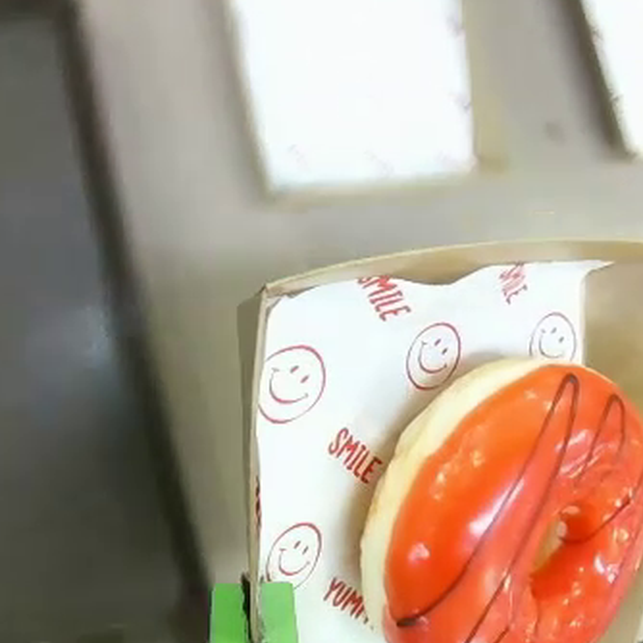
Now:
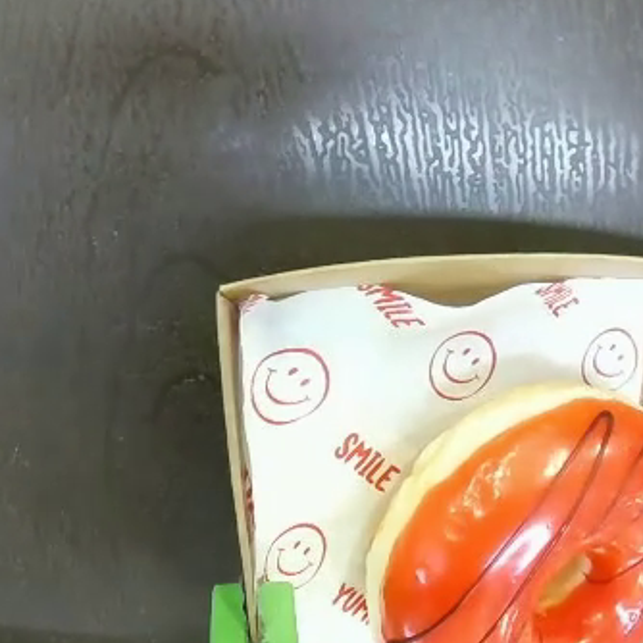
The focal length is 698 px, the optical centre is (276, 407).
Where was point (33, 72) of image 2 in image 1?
out of view
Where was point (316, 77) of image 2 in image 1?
out of view
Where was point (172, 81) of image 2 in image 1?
out of view
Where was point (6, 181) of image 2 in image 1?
out of view
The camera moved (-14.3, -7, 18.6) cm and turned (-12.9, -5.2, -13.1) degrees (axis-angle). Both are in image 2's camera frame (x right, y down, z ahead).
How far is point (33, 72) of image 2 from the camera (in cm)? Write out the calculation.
In image 1: out of view, so can't triangulate
Estimated depth ≈ 14.9 cm
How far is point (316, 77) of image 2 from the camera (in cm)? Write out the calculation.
In image 1: out of view, so can't triangulate
Estimated depth ≈ 14.9 cm
